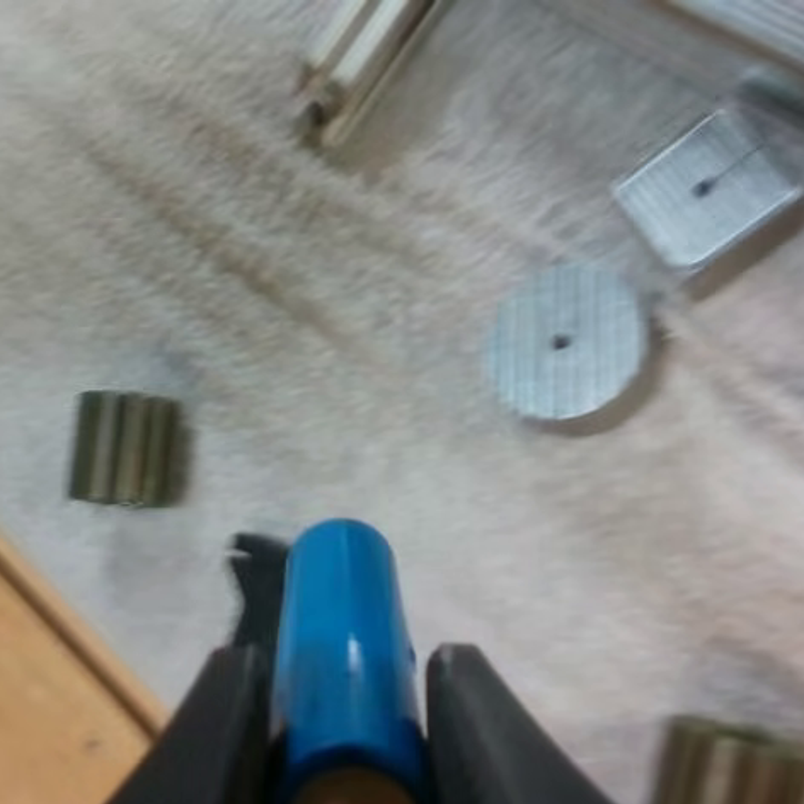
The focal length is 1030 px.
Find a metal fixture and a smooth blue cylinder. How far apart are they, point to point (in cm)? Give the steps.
Metal fixture: pixel (569, 344), depth ≈ 31.7 cm
Smooth blue cylinder: pixel (344, 706), depth ≈ 9.7 cm
Offset in the image plane ≈ 9.4 cm
Depth offset = 31.7 − 9.7 = 22.0 cm
Total distance = √(offset in the image plane² + depth offset²) = √(9.4² + 22.0²) = 23.9 cm
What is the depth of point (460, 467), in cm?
35.5
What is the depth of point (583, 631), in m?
0.33
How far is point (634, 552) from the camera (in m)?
0.32
